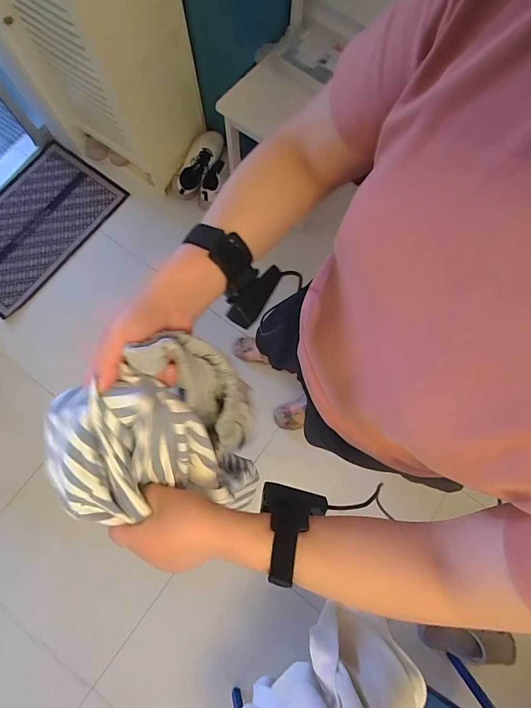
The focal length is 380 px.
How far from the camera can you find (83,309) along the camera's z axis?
1632mm

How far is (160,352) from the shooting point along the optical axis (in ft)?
1.008

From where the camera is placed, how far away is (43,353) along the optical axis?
1605 mm

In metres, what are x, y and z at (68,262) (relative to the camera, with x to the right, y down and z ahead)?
(-0.798, -0.369, 1.531)

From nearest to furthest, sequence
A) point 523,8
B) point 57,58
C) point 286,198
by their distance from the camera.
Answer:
point 523,8 → point 286,198 → point 57,58

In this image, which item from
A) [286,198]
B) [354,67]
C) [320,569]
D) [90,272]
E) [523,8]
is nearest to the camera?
[523,8]

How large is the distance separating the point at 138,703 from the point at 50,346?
1.336 m

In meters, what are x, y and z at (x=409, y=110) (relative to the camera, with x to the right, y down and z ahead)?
(0.086, -0.145, 0.225)

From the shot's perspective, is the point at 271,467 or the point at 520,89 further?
the point at 271,467

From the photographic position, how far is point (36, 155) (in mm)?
1660

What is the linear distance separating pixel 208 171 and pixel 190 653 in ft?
5.814

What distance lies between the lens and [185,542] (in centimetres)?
33.8

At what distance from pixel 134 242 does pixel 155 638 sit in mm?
1503

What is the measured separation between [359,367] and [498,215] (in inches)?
6.10

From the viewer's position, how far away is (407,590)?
301 mm

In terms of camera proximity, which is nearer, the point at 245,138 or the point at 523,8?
the point at 523,8

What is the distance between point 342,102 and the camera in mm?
301

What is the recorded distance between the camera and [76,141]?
5.267 ft

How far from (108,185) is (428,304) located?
173.2cm

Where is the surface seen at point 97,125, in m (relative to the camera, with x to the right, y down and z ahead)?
(-0.638, -0.870, 1.436)

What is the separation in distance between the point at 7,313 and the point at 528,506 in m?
1.783

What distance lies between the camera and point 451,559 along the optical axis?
30.5 cm

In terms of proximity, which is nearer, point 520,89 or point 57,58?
point 520,89
